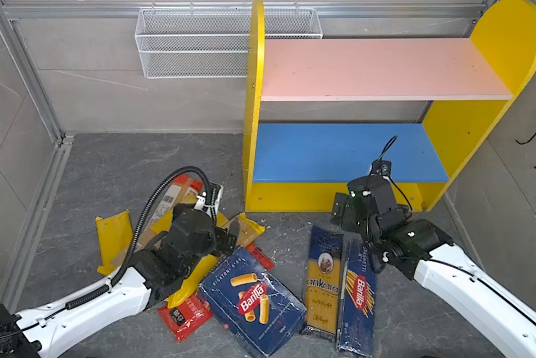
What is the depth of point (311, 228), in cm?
100.2
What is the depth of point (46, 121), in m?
1.204
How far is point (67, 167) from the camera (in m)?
1.154
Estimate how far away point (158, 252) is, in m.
0.642
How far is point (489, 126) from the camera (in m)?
0.793
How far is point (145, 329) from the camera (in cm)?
84.7
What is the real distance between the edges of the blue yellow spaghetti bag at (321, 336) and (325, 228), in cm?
26.7
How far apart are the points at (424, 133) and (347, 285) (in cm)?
48.2
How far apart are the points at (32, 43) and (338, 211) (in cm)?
89.2
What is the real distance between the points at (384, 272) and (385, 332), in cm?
14.6
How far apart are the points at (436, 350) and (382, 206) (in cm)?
45.4
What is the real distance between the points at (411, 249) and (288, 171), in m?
0.404
